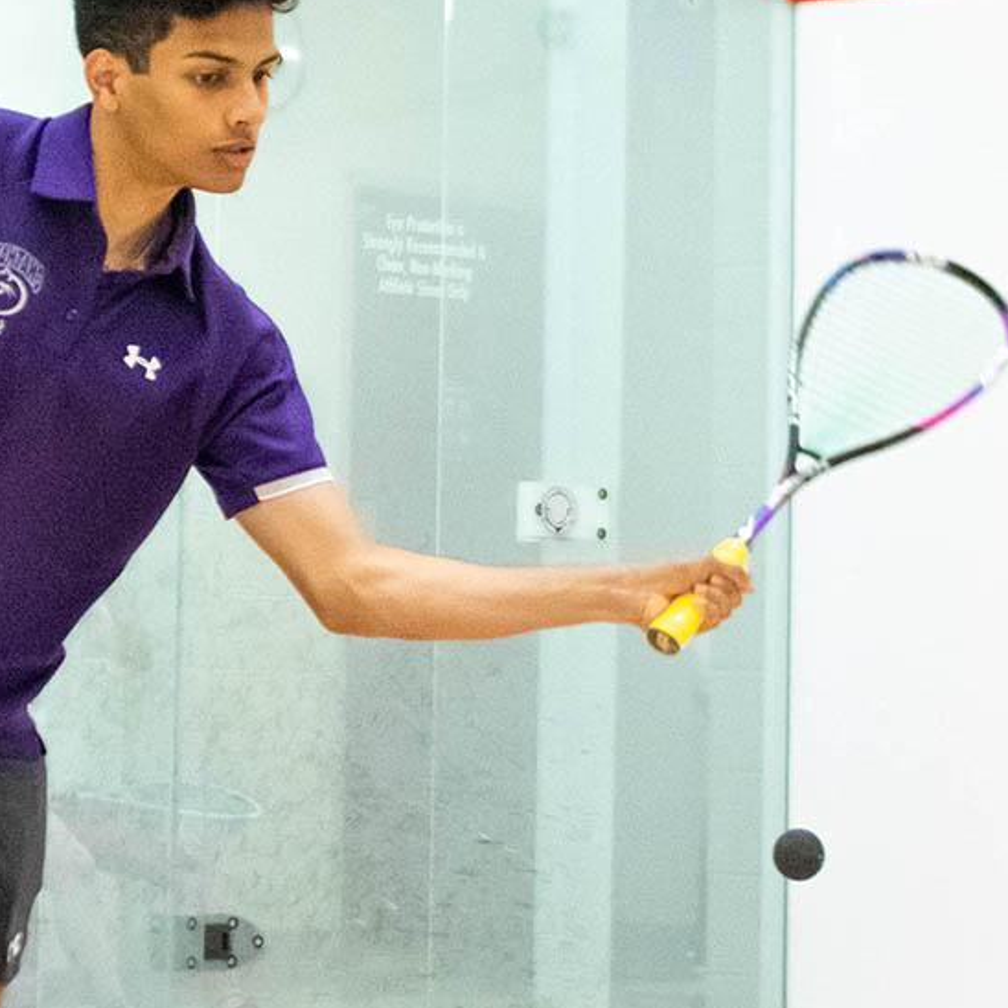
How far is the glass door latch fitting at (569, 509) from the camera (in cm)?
521.5
